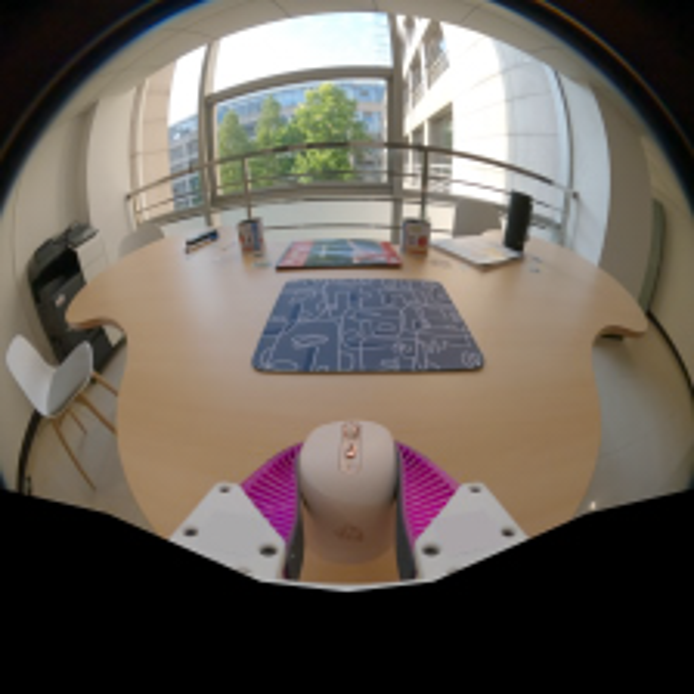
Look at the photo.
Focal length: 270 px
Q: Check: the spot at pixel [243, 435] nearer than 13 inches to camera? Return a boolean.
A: true
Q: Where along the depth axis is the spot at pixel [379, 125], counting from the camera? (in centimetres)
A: about 144.1 centimetres
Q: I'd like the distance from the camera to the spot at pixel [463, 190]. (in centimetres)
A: about 167.5 centimetres
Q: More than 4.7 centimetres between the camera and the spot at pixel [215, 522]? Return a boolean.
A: true
